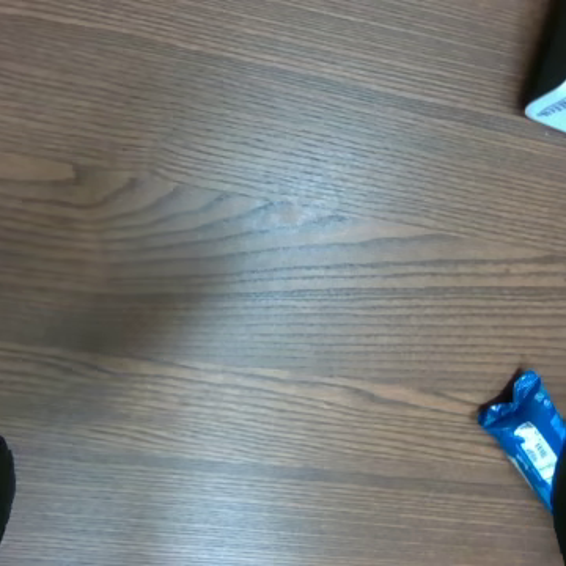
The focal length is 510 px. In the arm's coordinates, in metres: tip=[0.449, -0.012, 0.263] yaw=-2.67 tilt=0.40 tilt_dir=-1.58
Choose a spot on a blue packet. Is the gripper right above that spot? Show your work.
Blue packet: pixel (519, 417)
Going straight down, the gripper lands at: (201, 294)
Gap right in the image ~ 0.246 m
Gap up in the image ~ -0.099 m
Image right, in the arm's axes = (cos(yaw), sin(yaw)) = (cos(-2.67), sin(-2.67)) = (-0.891, -0.454)
Image up, in the arm's axes = (-sin(yaw), cos(yaw)) = (0.454, -0.891)
Move = gap right * image right + gap up * image up = 0.246 * (-0.891, -0.454) + (-0.099) * (0.454, -0.891) = (-0.264, -0.023) m
Goal = tip + move = (0.449, -0.012) + (-0.264, -0.023) = (0.185, -0.035) m
Distance to move = sqrt((-0.264)**2 + (-0.023)**2) = 0.265 m
Lined up (within 0.02 m)? 0.265 >= 0.02, so no
